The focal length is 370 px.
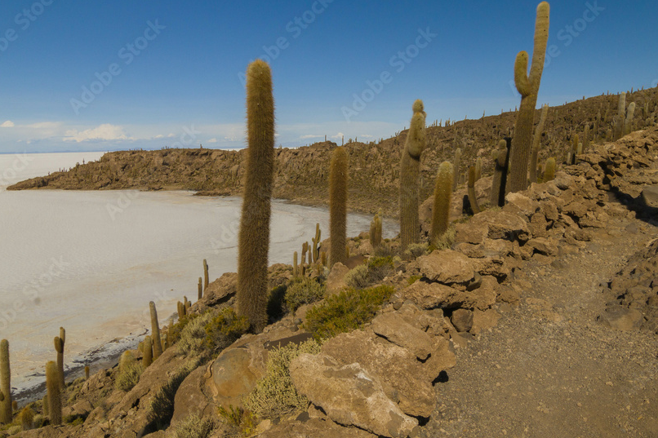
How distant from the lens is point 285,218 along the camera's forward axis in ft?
97.3

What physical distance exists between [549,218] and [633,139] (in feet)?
20.8

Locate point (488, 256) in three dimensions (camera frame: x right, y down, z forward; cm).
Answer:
(257, 59, 600)

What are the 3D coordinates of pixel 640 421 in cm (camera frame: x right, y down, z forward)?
(292, 189, 355)

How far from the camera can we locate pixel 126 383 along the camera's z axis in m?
8.69

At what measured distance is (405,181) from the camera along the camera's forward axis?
10119 mm

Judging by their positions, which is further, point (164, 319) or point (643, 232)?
point (164, 319)

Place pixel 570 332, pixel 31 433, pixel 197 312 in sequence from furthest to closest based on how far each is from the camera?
pixel 197 312 → pixel 31 433 → pixel 570 332

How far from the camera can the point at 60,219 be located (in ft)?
95.8

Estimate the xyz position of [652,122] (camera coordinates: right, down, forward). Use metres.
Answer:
(16.00, -4.78, 18.06)

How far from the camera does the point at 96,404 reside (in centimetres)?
835

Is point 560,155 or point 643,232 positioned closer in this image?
point 643,232

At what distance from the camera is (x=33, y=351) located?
1127cm

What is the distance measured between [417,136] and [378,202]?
2282 cm

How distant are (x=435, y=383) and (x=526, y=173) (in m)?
8.52

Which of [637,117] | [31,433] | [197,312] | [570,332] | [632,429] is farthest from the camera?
[637,117]

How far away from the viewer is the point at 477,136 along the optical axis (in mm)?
42053

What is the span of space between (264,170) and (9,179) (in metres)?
85.8

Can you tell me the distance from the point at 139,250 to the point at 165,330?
1143 centimetres

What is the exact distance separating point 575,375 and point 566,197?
603 centimetres

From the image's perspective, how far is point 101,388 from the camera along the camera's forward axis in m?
9.20

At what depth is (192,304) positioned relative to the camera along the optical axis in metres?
13.0

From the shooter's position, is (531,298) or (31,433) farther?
(31,433)
